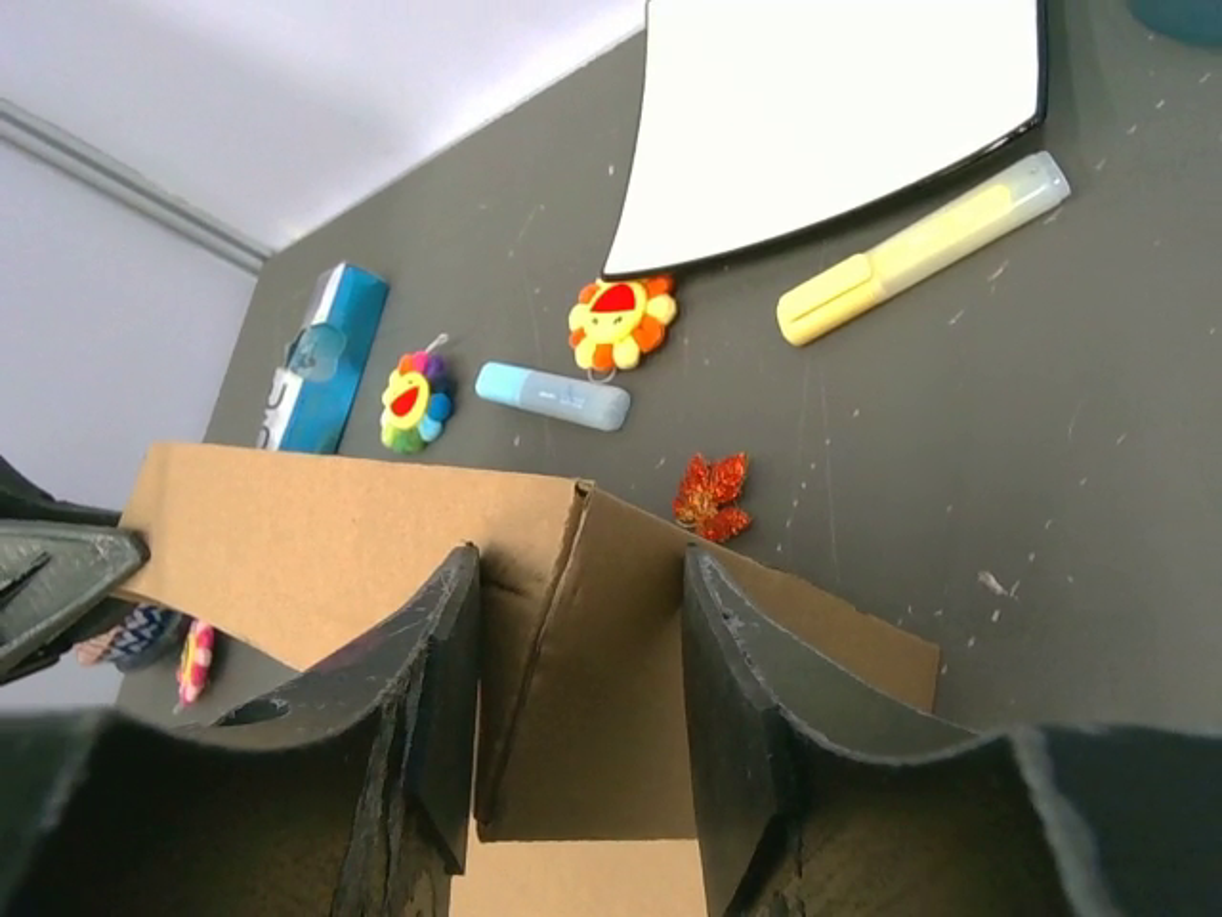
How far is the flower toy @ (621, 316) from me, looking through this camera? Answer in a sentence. The z-distance from the camera to the flower toy @ (621, 316) is 0.390 m.
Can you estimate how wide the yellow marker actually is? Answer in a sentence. The width of the yellow marker is 0.021 m.
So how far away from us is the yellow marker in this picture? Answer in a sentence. The camera is separated from the yellow marker by 0.274 m.
